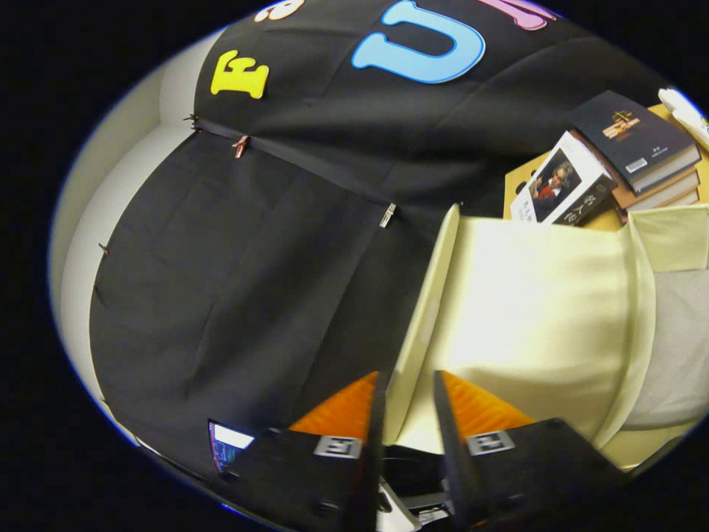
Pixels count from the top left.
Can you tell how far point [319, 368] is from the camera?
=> The camera is 0.729 meters from point [319, 368].
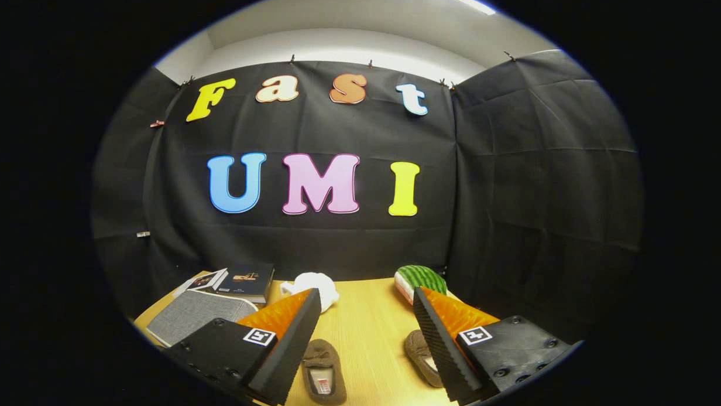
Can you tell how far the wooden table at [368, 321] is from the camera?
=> The camera is 0.473 meters from the wooden table at [368, 321].
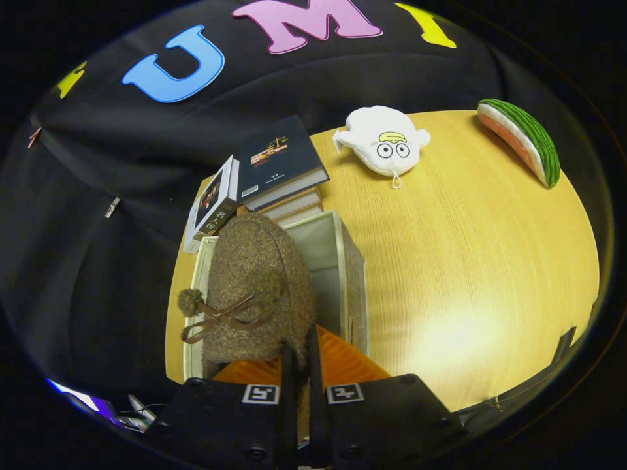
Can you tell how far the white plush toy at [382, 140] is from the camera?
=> The camera is 0.347 meters from the white plush toy at [382, 140].
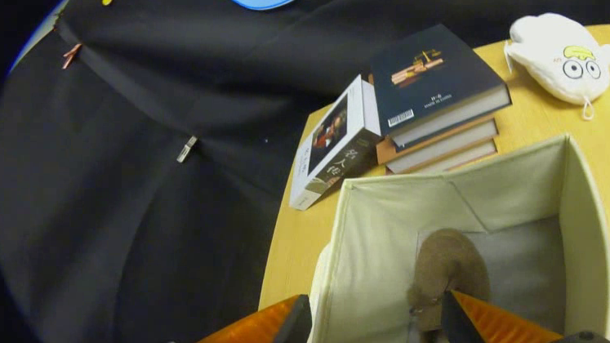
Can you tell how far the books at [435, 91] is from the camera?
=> The camera is 0.292 meters from the books at [435, 91].
